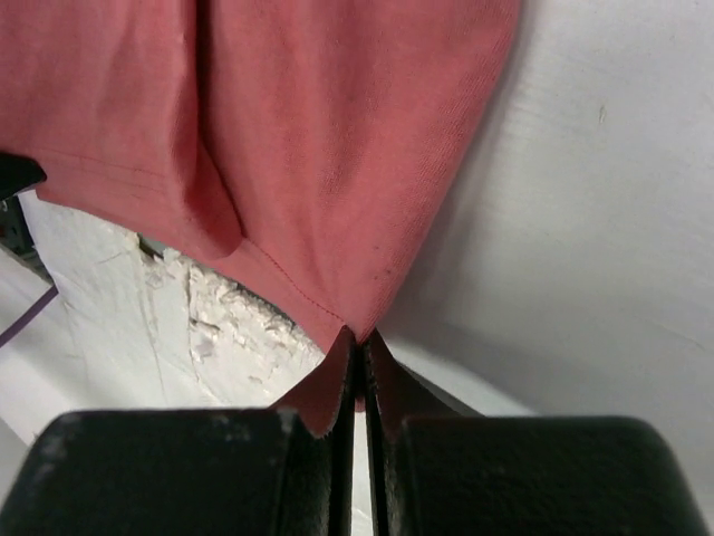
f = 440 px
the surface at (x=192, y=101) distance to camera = 15 centimeters
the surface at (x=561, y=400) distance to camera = 14 centimeters
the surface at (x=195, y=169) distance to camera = 16 centimeters
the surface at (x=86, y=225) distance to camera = 25 centimeters
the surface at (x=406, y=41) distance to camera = 11 centimeters
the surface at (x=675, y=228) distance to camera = 10 centimeters
